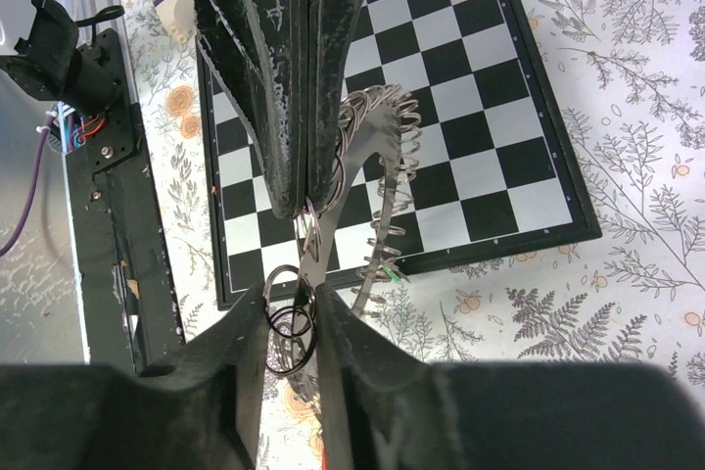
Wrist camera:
Can you tell how far the chessboard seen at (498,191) is from the camera? (Unit: cm)
=> About 33.0 cm.
To center the gripper on the chessboard, go left or right?
=> Right.
